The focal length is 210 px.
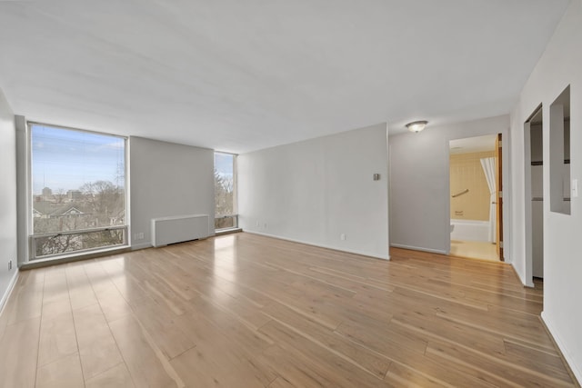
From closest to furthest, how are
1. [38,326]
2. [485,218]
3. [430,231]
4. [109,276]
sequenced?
[38,326] < [109,276] < [430,231] < [485,218]

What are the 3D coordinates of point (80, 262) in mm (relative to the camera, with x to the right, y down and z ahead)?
(-3889, 1260, 3844)

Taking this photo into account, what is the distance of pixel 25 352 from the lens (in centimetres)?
163

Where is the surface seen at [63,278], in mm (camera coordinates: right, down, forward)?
(-3372, 1252, 3080)

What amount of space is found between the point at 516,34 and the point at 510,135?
2539mm

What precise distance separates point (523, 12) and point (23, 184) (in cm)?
621

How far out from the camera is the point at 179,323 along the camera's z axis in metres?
1.96

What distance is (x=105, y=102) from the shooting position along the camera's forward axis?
9.08 feet

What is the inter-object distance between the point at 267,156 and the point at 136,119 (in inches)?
122

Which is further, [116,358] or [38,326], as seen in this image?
[38,326]

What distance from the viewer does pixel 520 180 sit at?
276 cm

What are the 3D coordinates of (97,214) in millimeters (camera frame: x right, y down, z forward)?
(-3918, 424, 4219)

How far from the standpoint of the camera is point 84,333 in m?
1.85

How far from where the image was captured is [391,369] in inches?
56.6

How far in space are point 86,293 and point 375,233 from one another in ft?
14.4

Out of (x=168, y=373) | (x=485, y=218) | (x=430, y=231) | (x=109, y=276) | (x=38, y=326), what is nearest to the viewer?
(x=168, y=373)

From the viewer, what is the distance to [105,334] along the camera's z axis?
182 centimetres

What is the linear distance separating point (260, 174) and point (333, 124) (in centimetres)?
286

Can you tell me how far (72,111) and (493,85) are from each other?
567 centimetres

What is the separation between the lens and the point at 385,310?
216cm

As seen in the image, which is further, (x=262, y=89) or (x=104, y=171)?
(x=104, y=171)

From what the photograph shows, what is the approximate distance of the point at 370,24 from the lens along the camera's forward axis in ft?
5.05

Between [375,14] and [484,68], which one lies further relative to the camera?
[484,68]
